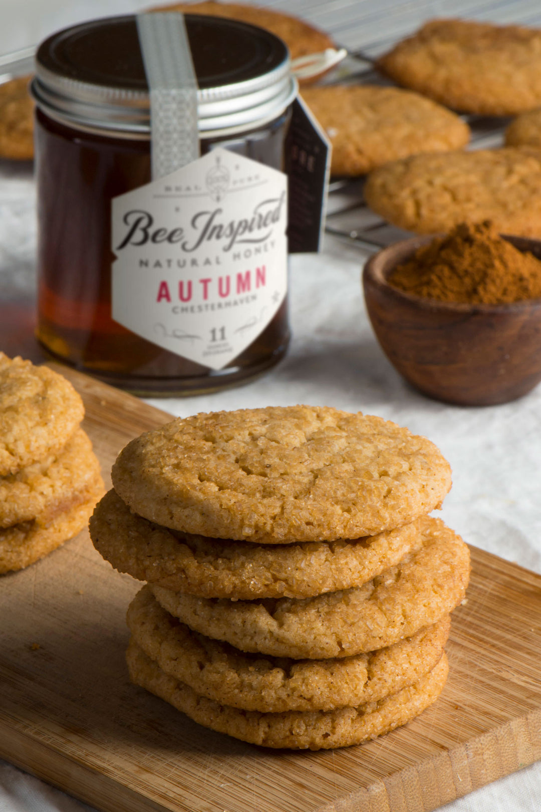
[request] I need the length of the metal jar lid band at <136, 103>.
[reply] Approximately 6.9 cm.
[request] I need the length of the jar lid at <119, 79>.
[reply] Approximately 7.1 cm.
[request] I need the length of the round cookie at <281, 474>.
[reply] Approximately 7.3 cm.
[request] I need the length of the glass honey jar at <181, 248>.
[reply] Approximately 10.6 cm.
[request] Does the glass honey jar at <181, 248> measure less than 12 cm from side to side? Answer yes or no.
[reply] Yes.
[request] Looking at the picture, what's the actual width of the cookie stack on board at <285, 572>?
[reply] Approximately 8.4 cm.
